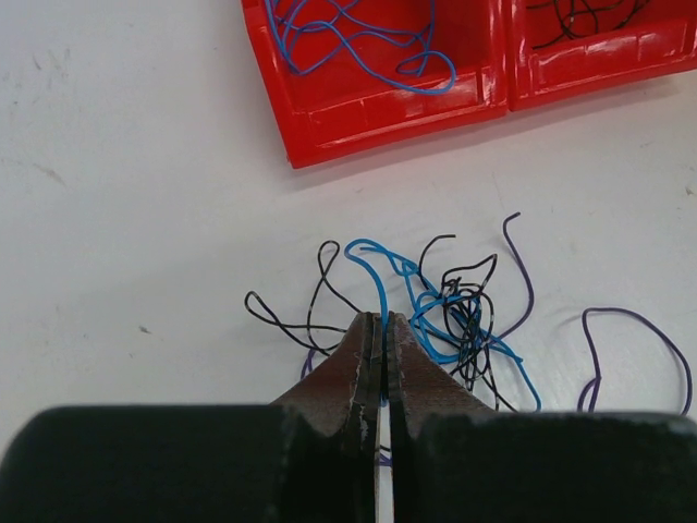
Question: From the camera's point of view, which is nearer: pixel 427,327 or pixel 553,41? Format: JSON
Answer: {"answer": "pixel 427,327"}

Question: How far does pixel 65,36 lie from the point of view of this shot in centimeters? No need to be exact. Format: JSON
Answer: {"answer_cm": 34}

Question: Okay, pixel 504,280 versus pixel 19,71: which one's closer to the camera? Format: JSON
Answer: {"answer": "pixel 504,280"}

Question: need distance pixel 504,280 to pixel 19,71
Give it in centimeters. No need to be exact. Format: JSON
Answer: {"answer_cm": 34}

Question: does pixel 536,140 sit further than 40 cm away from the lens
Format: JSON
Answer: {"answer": false}

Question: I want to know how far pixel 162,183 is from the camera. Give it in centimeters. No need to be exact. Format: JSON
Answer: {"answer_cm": 28}

